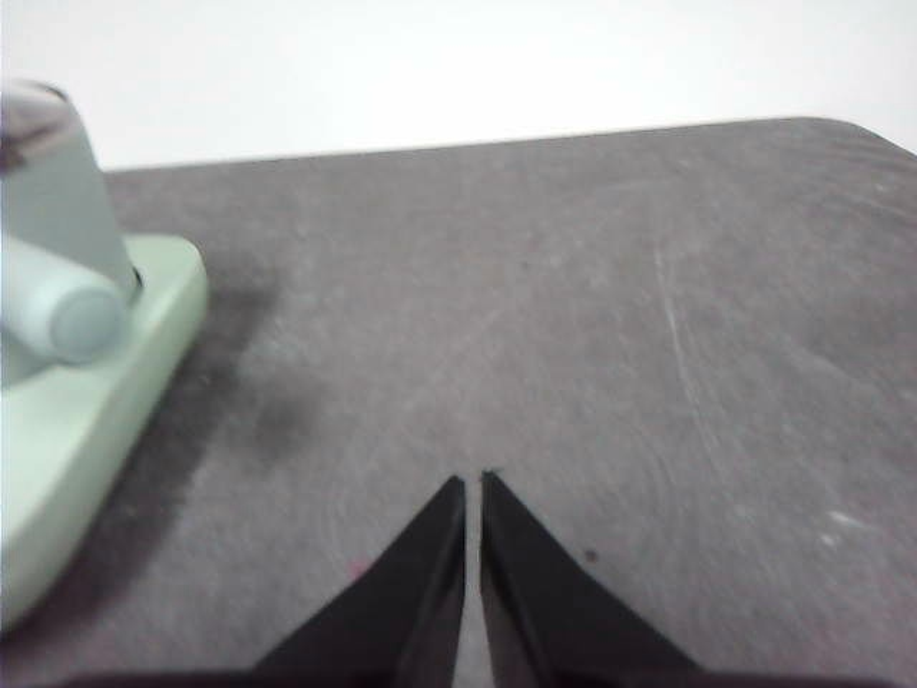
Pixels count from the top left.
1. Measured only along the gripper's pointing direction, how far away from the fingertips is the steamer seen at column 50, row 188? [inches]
Around 6.5in forward.
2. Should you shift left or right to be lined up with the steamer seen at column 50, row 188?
From what I can see, left.
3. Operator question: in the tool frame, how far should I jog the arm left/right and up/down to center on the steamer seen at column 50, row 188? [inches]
Go 6.7in left and 1.4in up.
